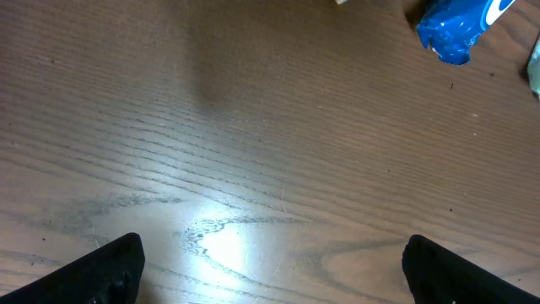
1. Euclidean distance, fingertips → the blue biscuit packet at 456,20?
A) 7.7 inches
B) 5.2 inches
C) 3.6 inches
A) 7.7 inches
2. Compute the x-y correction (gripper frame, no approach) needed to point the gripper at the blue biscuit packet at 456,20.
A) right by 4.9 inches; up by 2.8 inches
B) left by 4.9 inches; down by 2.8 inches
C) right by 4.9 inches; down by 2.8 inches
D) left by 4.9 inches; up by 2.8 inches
A) right by 4.9 inches; up by 2.8 inches
